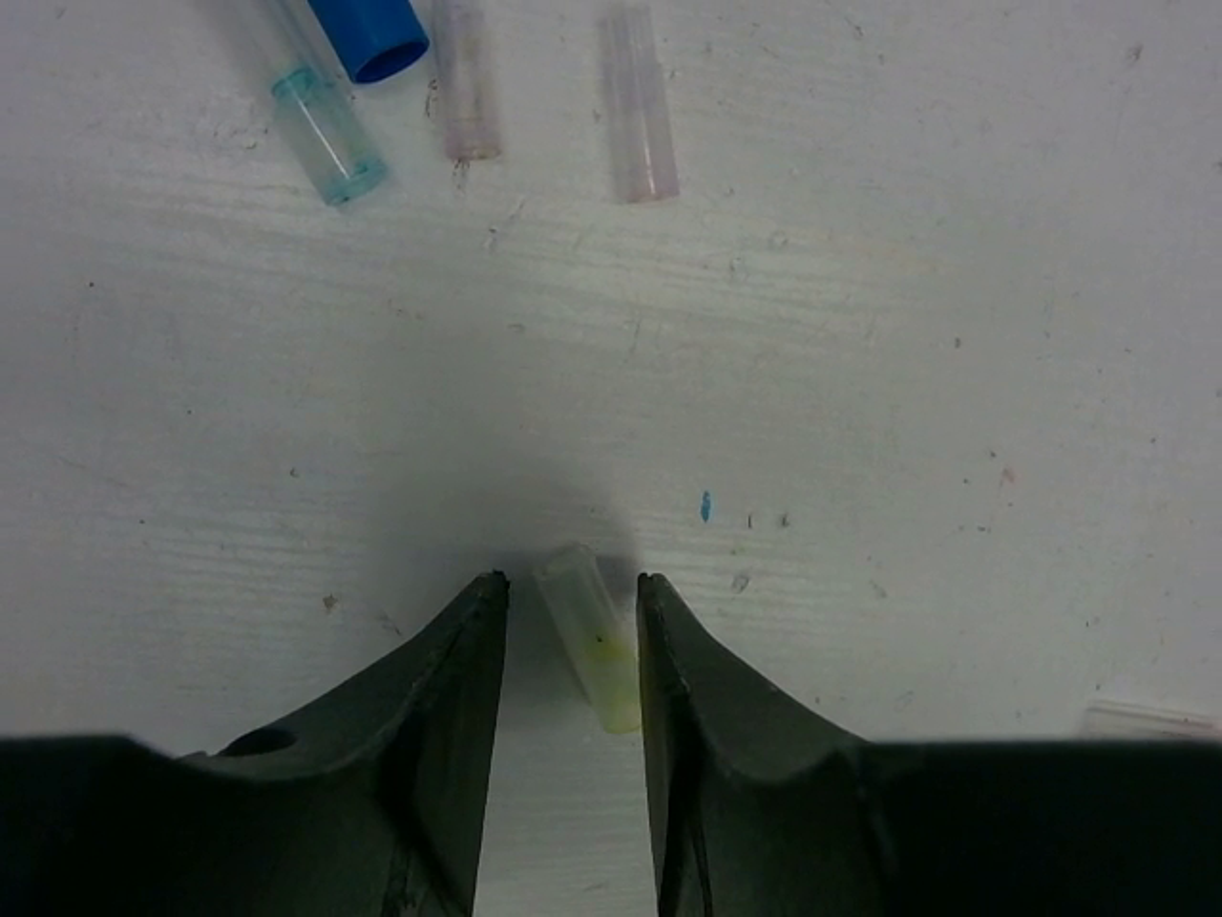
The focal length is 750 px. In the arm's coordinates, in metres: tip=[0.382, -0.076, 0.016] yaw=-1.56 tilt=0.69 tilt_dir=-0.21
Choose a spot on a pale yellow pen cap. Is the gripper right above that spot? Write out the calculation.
Pale yellow pen cap: at (592, 640)
Going straight down, the gripper lands at: (577, 578)
Error right in the picture ≈ 0.003 m
Error up in the picture ≈ -0.014 m
Picture right, in the arm's axes = (cos(yaw), sin(yaw)) = (cos(-1.56), sin(-1.56)) = (0.011, -1.000)
Picture up, in the arm's axes = (-sin(yaw), cos(yaw)) = (1.000, 0.011)
Move = error right × picture right + error up × picture up = 0.003 × (0.011, -1.000) + (-0.014) × (1.000, 0.011) = (-0.014, -0.003) m
New position = tip + move = (0.382, -0.076) + (-0.014, -0.003) = (0.368, -0.079) m
Distance to move = √((-0.014)² + (-0.003)²) = 0.014 m
Lined up (within 0.02 m)? 0.014 < 0.02, so yes
